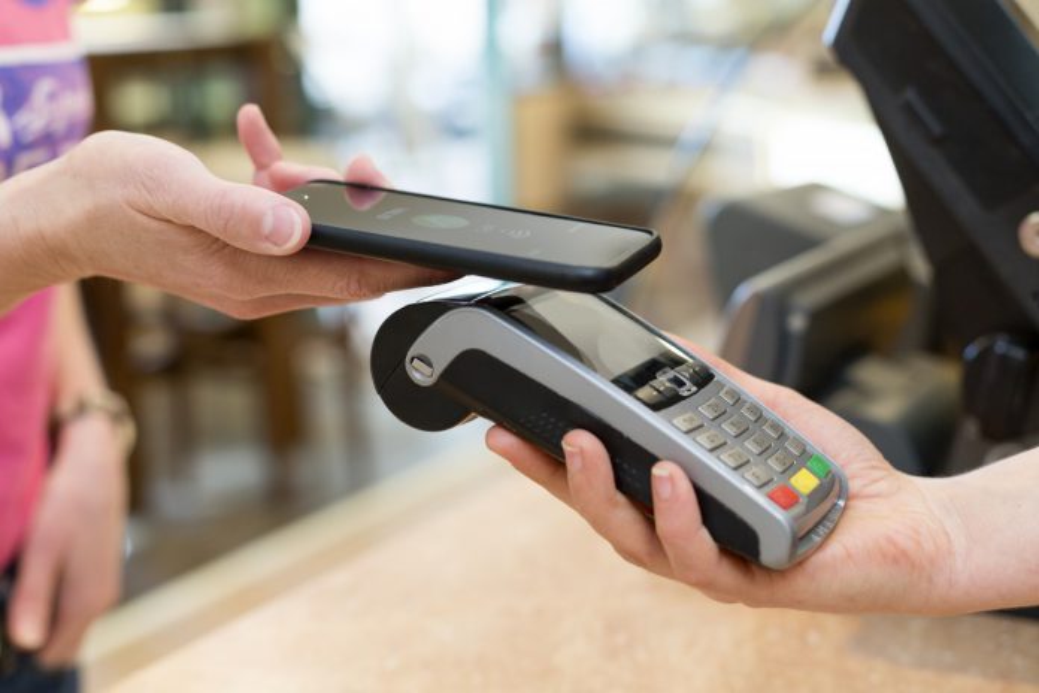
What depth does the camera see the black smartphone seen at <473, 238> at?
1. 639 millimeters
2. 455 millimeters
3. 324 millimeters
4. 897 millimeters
1
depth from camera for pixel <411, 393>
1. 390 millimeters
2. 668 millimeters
2
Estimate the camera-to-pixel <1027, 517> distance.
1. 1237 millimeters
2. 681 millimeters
2
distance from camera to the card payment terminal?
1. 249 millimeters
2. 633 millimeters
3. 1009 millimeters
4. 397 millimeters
2
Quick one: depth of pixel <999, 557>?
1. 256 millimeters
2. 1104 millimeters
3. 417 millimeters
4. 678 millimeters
4
